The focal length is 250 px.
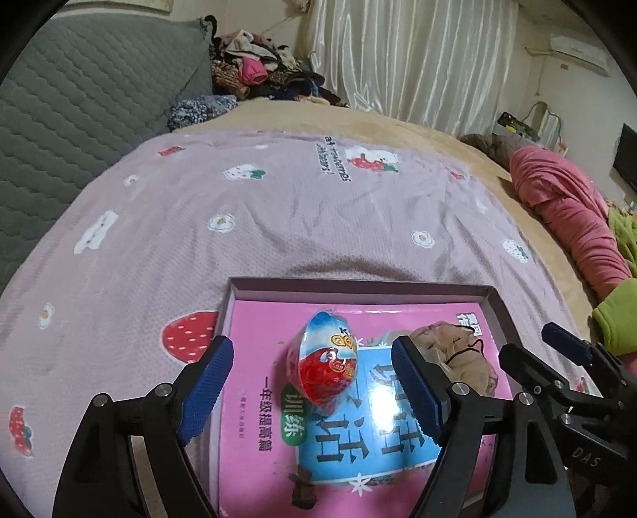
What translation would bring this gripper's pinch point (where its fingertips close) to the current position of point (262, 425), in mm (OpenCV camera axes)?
(-40, 80, 26)

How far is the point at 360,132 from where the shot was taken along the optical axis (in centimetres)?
73.1

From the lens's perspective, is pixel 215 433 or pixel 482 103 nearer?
pixel 215 433

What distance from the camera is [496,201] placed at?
1.596 ft

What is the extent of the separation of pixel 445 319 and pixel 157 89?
1.081m

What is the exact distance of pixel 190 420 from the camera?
6.6 cm

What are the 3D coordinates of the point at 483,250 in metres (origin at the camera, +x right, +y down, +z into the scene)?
(0.269, -0.036, 0.324)

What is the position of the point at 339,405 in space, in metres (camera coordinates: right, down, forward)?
(0.020, 0.105, 0.175)

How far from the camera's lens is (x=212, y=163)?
0.407 meters

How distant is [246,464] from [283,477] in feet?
0.094

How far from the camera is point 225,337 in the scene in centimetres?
11.1

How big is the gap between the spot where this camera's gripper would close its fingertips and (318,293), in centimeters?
10.3

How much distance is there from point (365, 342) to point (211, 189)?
0.309 metres

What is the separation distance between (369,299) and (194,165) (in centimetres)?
39.9

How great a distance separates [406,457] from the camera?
145 mm

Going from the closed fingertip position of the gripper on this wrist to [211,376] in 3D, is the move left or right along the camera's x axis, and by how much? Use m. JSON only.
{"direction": "left", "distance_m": 0.043}

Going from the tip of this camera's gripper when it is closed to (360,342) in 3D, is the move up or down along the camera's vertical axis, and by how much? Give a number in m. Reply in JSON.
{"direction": "down", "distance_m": 0.028}

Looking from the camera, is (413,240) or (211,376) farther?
(413,240)

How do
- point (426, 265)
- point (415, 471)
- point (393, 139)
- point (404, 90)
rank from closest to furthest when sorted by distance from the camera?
point (415, 471), point (426, 265), point (393, 139), point (404, 90)

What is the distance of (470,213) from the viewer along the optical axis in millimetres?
407

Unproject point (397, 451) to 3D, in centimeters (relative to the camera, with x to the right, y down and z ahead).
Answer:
(6.5, 14.1, 14.9)

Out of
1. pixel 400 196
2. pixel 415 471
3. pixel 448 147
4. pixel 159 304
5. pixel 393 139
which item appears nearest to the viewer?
pixel 415 471

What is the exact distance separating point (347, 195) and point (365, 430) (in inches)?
12.67

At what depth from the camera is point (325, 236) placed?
0.293m

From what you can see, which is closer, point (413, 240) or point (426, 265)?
point (426, 265)

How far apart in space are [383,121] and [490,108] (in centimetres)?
219.9

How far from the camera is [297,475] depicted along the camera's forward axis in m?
0.133
